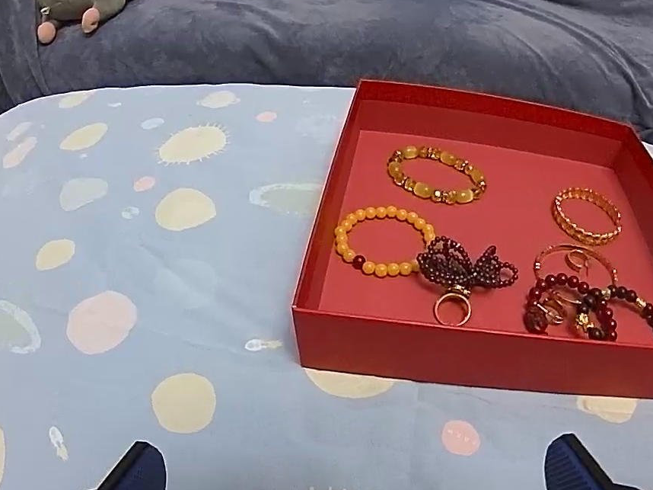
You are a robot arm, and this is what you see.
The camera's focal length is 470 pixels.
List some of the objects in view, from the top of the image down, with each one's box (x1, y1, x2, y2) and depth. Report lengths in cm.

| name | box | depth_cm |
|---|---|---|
| gold bracelet | [386, 146, 486, 204] | 33.7 |
| purple beaded jewelry | [417, 236, 518, 327] | 27.2 |

